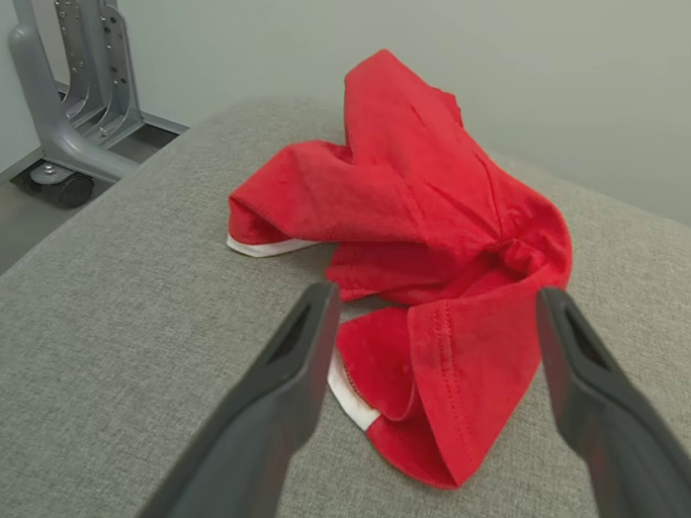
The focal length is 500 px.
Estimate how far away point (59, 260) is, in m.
0.242
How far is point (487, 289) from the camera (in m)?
0.221
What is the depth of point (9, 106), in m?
0.561
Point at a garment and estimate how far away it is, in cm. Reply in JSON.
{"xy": [422, 261], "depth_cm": 22.0}
